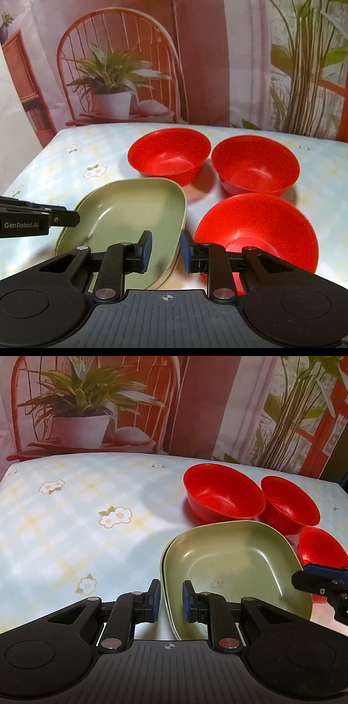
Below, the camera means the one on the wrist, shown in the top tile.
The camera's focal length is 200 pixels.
> For this photo, is the point at <326, 91> or the point at <217, 105> closer to the camera?
The point at <326, 91>
> Which is nearer in depth, the printed backdrop at <201, 53> or the point at <89, 218>?
The point at <89, 218>
> Could you estimate how far the point at <257, 57> is from the camera in centimetres?
About 34.8 centimeters
> So how far away from us is the point at <67, 153> in this picture in centimetres?
About 41.0 centimeters
> Does the point at <159, 70> fall at a range of less than 100 centimeters from the camera?
Yes
> What's the z-distance of the point at <259, 161> from the camera in centimetres?
About 27.8 centimeters
> Distance from the point at <89, 218> to the printed backdrop at <201, 53> in centimetres?
About 39.4 centimeters
